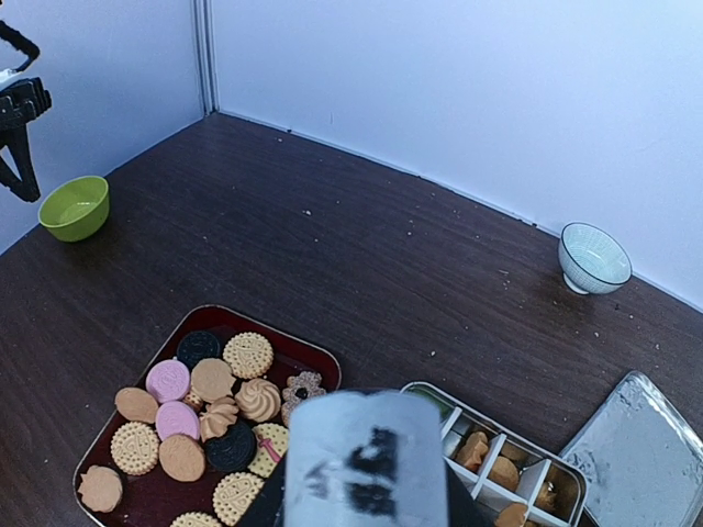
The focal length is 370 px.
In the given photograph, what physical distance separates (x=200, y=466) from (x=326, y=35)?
1.985ft

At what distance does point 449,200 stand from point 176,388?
1.480 ft

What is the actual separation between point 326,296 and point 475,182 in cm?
32.4

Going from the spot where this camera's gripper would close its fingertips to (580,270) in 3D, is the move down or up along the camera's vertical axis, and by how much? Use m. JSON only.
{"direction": "up", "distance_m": 0.043}

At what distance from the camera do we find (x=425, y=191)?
0.563m

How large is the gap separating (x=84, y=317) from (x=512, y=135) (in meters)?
0.613

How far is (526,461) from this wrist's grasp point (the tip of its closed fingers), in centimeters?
25.5

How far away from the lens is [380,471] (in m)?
0.065

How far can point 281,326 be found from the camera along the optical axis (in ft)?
1.219

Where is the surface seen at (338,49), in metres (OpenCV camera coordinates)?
(-0.029, -0.342, 0.538)

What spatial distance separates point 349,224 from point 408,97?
0.755ft

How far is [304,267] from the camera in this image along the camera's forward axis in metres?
0.430

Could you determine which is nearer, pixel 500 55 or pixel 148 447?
pixel 148 447

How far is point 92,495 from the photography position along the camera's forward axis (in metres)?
0.207

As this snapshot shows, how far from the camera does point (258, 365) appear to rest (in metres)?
0.322

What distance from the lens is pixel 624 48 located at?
13.24 inches

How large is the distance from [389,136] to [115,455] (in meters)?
0.577

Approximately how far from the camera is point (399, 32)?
0.478 meters

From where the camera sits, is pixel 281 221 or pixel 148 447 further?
pixel 281 221

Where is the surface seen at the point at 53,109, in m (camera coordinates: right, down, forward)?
(-0.487, -0.243, 0.424)

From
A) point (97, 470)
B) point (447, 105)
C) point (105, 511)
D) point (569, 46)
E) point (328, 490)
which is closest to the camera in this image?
point (328, 490)

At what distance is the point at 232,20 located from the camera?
0.583 m

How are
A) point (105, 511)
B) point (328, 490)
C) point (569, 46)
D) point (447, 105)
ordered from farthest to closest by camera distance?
point (447, 105) → point (569, 46) → point (105, 511) → point (328, 490)

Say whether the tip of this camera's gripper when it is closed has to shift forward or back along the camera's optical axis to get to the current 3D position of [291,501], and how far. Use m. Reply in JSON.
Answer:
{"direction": "back", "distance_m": 0.028}

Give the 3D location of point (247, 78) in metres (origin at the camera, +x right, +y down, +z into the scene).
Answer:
(-0.216, -0.360, 0.655)

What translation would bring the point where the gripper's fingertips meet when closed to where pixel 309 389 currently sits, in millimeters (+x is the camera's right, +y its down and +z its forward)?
(-44, 58, 221)
